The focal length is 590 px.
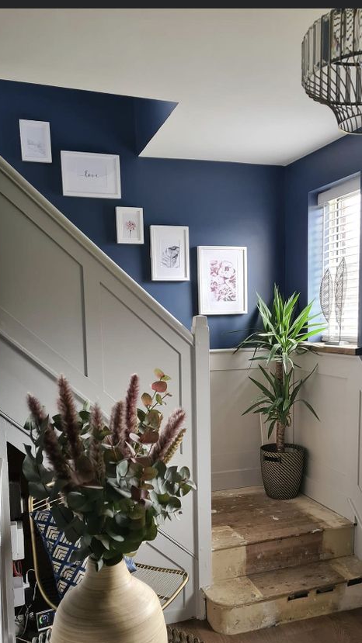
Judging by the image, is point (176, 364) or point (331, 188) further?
point (331, 188)

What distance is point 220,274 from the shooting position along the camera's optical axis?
415 centimetres

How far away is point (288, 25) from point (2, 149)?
2.10 metres

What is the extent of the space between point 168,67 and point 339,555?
2698mm

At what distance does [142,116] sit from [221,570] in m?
2.77

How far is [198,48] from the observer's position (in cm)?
235

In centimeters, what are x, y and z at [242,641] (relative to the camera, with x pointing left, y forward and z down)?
(-30, 273, 157)

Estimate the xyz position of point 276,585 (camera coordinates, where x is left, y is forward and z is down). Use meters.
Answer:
(-0.51, 2.99, 1.41)

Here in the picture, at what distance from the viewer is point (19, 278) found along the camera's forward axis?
2683 millimetres

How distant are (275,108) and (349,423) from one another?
178 cm

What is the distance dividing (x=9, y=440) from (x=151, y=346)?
31.4 inches

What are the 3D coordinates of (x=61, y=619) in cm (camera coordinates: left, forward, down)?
(19, 89, 47)

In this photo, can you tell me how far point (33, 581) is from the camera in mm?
3154

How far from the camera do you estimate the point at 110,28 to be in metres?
2.20

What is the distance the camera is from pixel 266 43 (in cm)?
232

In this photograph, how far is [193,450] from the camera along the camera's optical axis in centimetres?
297

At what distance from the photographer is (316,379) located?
382 cm

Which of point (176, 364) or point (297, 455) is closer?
point (176, 364)

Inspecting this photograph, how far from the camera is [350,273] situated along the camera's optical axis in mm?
3599

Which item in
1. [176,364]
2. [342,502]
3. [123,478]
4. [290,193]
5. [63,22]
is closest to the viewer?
[123,478]

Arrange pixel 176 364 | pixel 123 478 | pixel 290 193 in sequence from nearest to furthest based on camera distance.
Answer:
pixel 123 478 < pixel 176 364 < pixel 290 193

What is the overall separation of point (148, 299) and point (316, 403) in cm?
155

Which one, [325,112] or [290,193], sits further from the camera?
[290,193]
